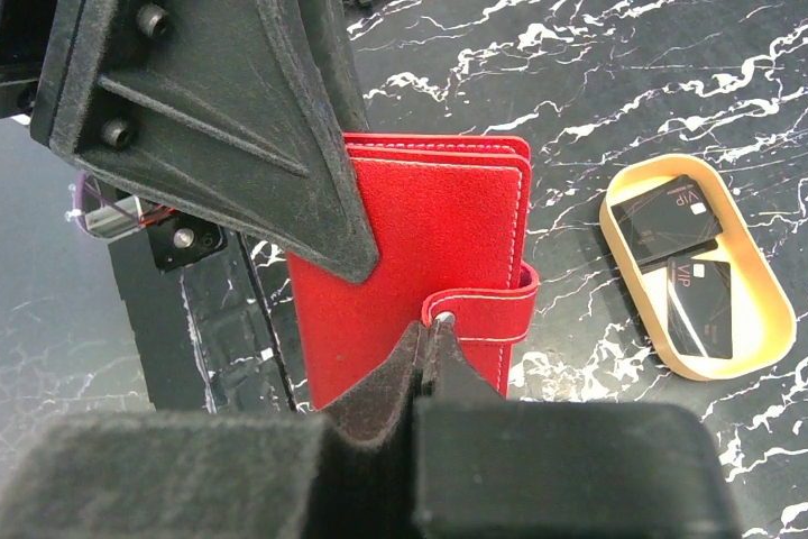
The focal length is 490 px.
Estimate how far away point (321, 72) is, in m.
0.14
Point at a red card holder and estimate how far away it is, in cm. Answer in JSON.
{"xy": [441, 184], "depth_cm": 13.4}
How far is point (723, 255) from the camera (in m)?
0.43
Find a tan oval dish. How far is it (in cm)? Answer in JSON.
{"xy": [762, 311], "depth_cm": 40.5}
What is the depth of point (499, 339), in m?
0.16
